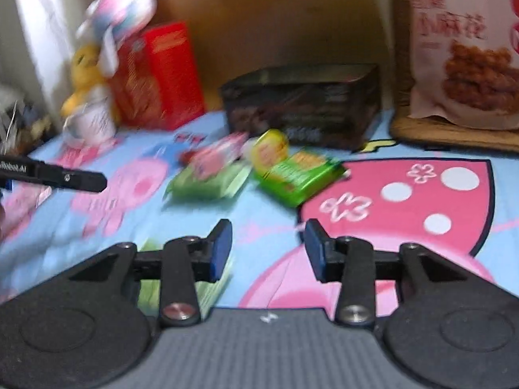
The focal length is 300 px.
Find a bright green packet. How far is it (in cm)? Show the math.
Pixel: (304, 173)
Endpoints: (272, 194), (328, 158)
Apparent size = sqrt((328 - 272)^2 + (194 - 158)^2) = 67 px
Physical size ≈ 6.6 cm
Depth = focal length * physical size / apparent size = 300 * 6.6 / 67 = 29.6 cm
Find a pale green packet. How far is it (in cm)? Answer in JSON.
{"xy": [208, 292], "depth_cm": 19.3}
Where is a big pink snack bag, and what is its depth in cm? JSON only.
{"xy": [479, 70], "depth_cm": 27.7}
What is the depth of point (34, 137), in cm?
70.1
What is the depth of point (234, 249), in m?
0.234
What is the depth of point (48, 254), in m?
0.262
